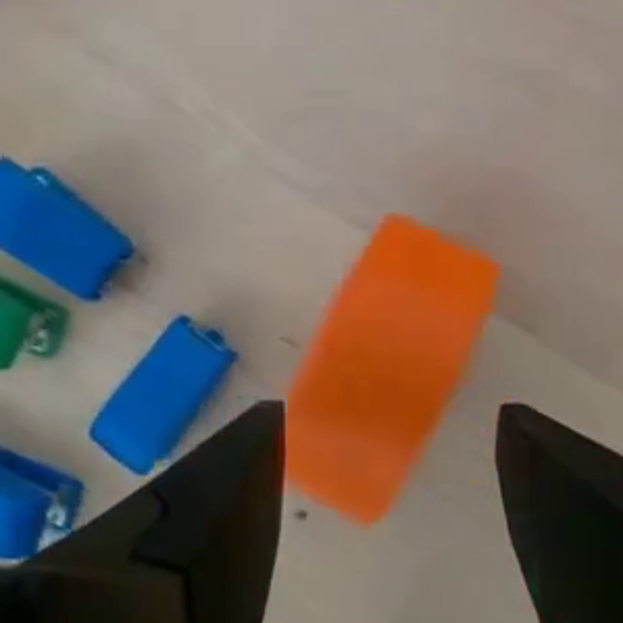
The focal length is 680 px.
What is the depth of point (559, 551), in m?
0.083
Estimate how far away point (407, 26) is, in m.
0.165
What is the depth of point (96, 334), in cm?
18.4
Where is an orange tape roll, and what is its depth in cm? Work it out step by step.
Position in the image: (388, 363)
Edge pixels: (316, 335), (448, 402)
Span in pixels = sqrt((448 - 316)**2 + (402 - 335)**2) = 148 px
True span ~ 2.4 cm
Distance = focal length * true span / span in pixels = 680 * 2.4 / 148 = 11.0 cm
